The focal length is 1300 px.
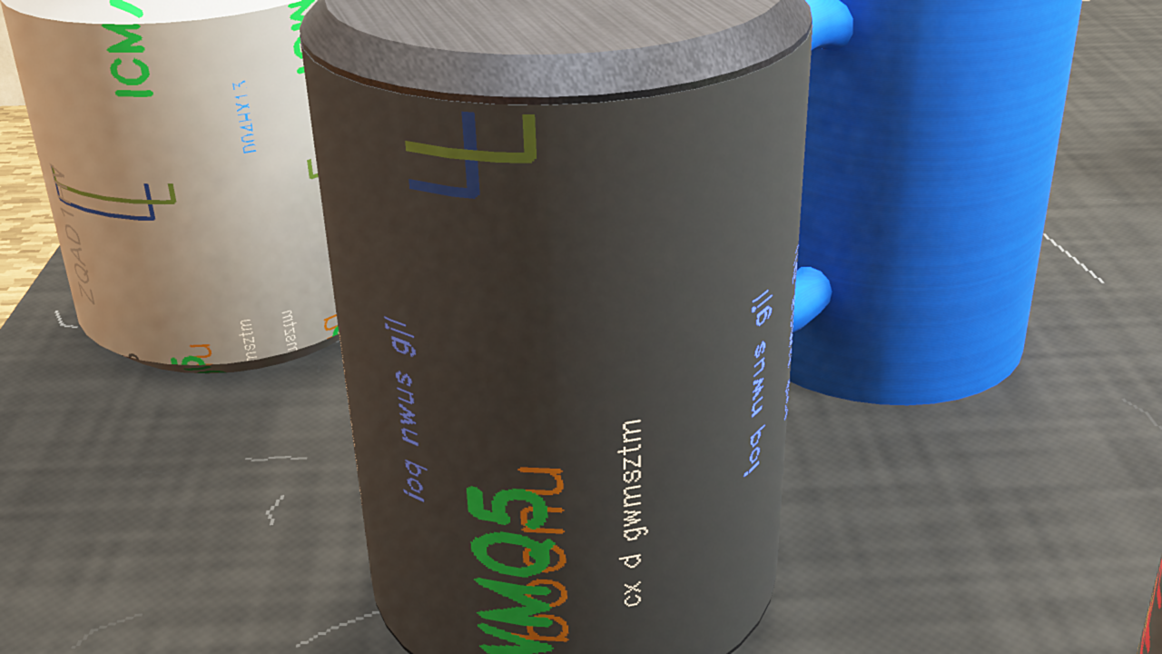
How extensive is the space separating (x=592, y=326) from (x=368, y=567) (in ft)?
0.31

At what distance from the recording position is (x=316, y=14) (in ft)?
0.60

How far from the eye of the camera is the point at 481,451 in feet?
0.61

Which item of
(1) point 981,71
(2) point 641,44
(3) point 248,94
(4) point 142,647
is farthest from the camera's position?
(3) point 248,94

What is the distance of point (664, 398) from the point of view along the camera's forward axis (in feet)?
0.60

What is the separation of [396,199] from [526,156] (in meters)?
0.02

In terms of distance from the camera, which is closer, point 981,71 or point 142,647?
point 142,647

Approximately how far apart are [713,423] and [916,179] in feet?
0.32

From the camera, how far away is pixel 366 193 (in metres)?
0.18

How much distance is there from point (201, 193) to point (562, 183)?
141mm

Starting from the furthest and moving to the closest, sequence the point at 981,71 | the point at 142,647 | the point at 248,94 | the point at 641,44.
the point at 248,94, the point at 981,71, the point at 142,647, the point at 641,44

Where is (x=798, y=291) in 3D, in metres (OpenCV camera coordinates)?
(0.046, -0.008, 0.276)

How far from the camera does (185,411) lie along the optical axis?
0.965 ft

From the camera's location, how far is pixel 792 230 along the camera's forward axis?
7.55 inches

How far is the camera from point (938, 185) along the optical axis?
263 millimetres

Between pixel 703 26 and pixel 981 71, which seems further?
pixel 981 71

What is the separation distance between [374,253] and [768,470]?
73 millimetres

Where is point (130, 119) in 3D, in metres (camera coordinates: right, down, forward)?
(-0.094, -0.043, 0.271)

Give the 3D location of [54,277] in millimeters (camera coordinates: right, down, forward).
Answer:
(-143, -13, 354)

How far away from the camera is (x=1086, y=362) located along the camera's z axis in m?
0.30

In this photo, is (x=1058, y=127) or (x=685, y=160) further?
(x=1058, y=127)

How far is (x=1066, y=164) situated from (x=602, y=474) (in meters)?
0.27

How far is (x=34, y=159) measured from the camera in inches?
115.01
